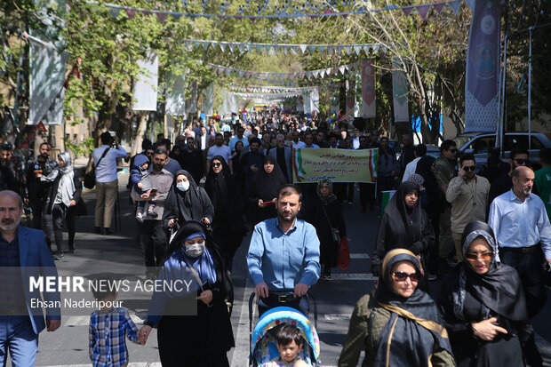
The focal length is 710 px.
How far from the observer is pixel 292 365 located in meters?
4.36

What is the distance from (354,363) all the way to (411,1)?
2143 cm

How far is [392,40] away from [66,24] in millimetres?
10929

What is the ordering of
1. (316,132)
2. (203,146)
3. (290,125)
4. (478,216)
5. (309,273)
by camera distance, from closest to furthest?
(309,273) → (478,216) → (316,132) → (203,146) → (290,125)

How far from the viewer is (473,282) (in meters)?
4.37

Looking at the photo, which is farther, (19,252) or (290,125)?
(290,125)

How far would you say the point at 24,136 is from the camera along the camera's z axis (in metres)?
16.6

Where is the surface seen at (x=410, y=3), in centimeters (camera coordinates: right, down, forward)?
(446, -594, 2358)

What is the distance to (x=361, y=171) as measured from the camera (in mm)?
16969

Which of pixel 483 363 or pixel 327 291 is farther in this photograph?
pixel 327 291

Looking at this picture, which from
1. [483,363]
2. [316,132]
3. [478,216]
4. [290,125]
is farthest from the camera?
[290,125]

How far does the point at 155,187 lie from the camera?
383 inches

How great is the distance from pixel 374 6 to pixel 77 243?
50.0 ft

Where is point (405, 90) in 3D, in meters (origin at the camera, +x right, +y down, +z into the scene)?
(4.22, -3.03, 23.09)

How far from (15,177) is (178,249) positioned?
7.25 metres

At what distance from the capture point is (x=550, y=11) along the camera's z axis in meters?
15.3

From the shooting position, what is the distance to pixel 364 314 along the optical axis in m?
3.96

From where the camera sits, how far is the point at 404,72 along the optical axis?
23328mm

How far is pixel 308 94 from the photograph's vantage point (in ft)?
213

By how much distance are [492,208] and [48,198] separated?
7.16 metres

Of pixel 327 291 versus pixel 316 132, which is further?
pixel 316 132

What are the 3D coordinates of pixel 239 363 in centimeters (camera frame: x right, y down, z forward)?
(-32, 163, 643)

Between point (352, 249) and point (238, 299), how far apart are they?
378 cm
